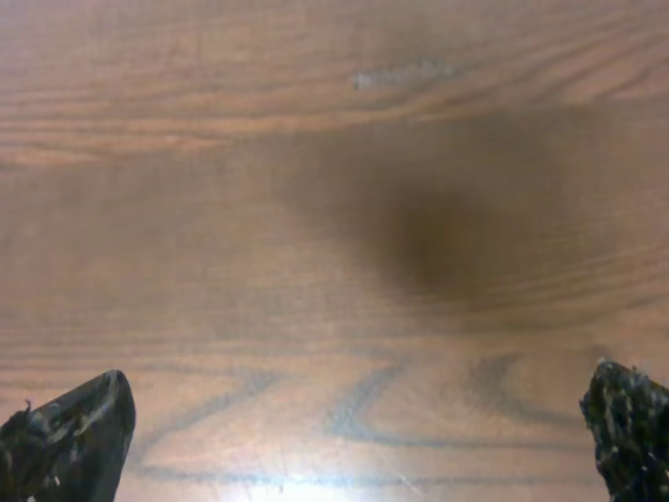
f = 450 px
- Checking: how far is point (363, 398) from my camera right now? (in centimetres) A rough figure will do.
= 30
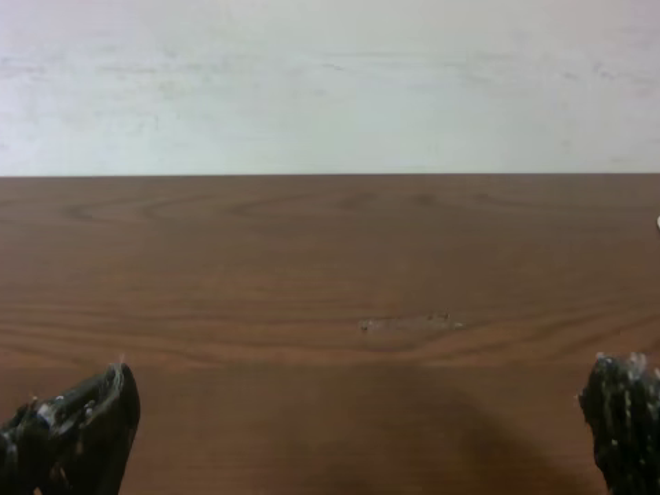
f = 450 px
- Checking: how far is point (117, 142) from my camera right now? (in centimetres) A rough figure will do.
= 61
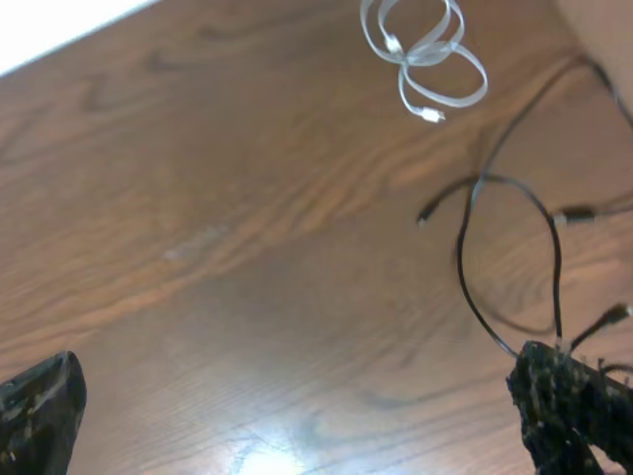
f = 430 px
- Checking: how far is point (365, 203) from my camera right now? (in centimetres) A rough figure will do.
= 49
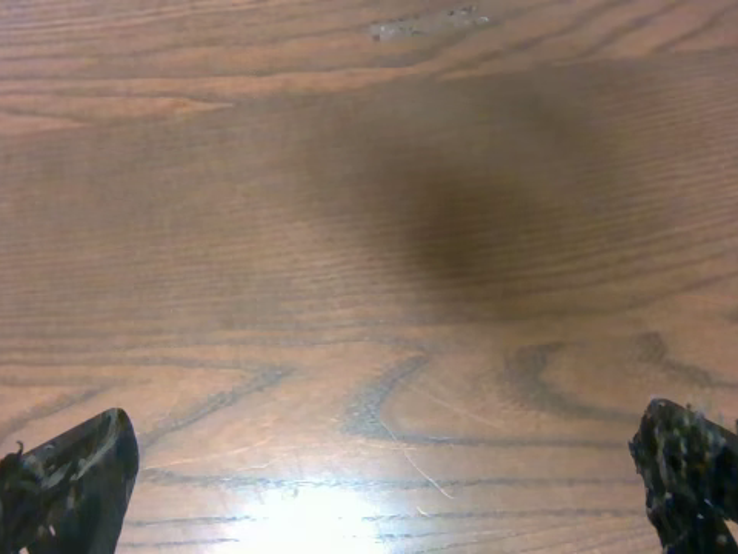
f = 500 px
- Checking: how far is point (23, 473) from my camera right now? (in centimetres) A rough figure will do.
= 7
